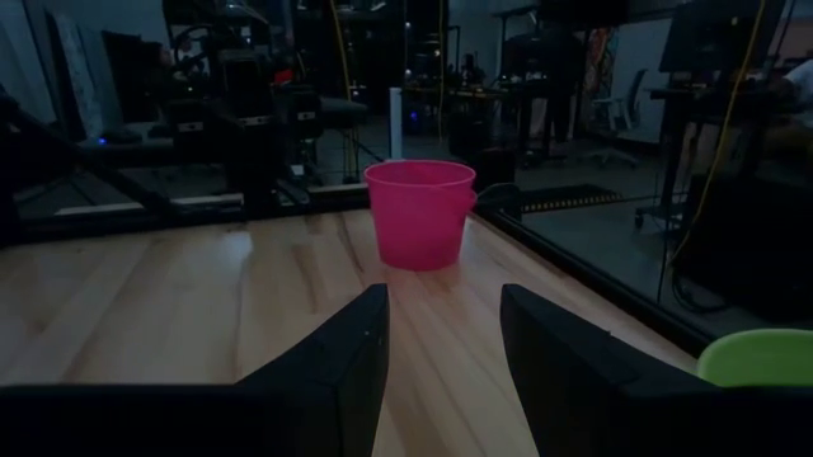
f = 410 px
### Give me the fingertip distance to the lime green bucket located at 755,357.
19.0 cm

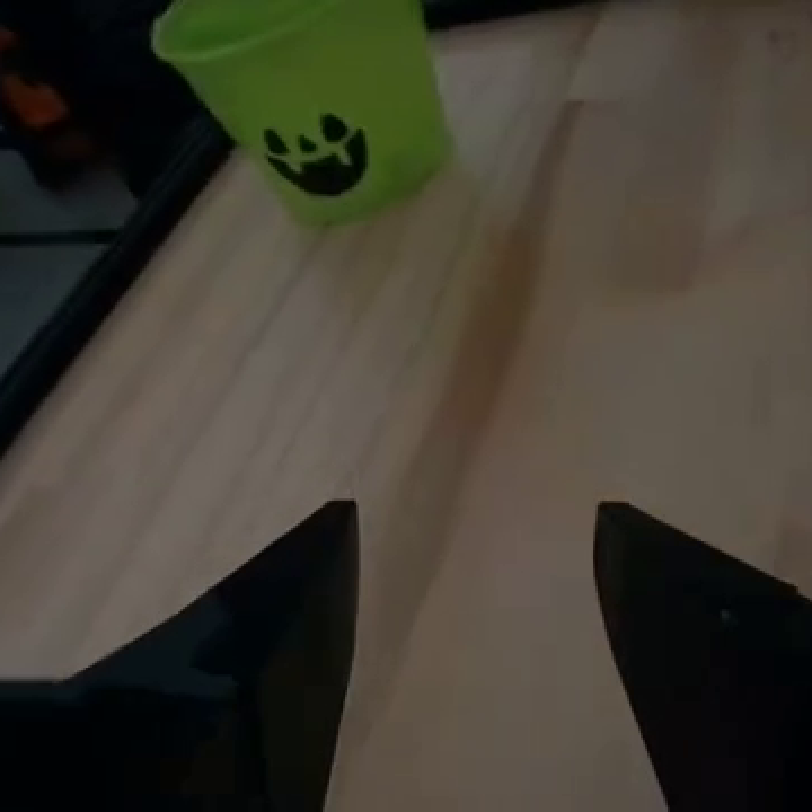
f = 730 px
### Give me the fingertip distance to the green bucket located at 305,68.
30.7 cm

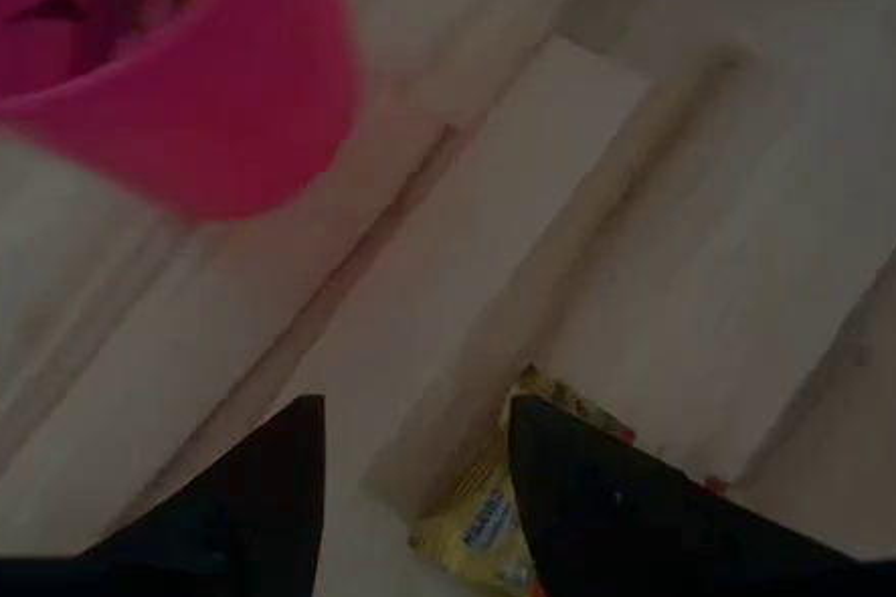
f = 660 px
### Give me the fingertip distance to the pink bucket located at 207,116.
12.0 cm

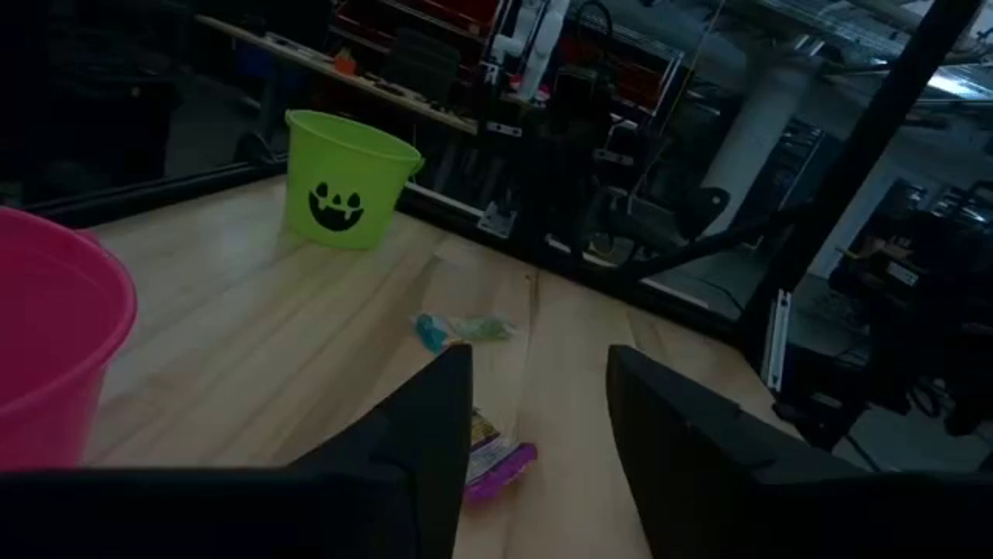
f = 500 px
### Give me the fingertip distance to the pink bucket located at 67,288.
20.6 cm

